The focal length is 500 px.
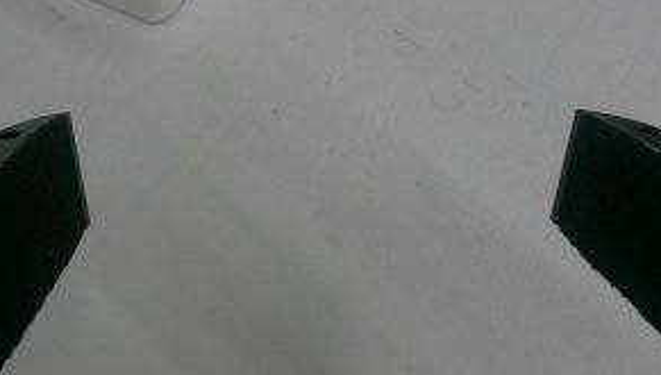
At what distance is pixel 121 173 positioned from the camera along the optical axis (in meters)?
0.188

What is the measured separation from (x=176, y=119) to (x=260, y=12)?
67 millimetres

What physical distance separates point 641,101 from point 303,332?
181 mm

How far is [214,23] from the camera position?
0.717ft

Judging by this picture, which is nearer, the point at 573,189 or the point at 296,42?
the point at 573,189

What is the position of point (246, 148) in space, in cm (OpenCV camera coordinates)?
(-3.5, -1.6, 19.9)

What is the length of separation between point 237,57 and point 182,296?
10.5 cm

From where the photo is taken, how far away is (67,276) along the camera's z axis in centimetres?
17.2

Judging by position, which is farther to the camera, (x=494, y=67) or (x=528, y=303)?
(x=494, y=67)

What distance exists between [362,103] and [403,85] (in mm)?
21

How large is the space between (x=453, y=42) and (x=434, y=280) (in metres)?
0.111

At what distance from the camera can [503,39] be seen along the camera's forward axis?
235 mm

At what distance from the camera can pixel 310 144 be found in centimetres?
20.3

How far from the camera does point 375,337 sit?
18.0 cm

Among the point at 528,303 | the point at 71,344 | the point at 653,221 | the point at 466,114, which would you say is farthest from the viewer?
the point at 466,114

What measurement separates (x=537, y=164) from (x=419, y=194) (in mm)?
53

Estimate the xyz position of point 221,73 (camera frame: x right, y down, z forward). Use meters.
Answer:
(-0.048, -0.050, 0.210)

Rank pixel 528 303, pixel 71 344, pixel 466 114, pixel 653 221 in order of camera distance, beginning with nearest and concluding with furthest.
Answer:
pixel 653 221
pixel 71 344
pixel 528 303
pixel 466 114

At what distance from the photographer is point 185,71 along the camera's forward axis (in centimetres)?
20.8

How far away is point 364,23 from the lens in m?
0.229

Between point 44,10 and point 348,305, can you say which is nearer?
point 348,305

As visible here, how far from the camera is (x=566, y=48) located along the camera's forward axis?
23.7cm

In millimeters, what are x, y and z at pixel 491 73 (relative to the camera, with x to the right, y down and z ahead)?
(72, -51, 227)
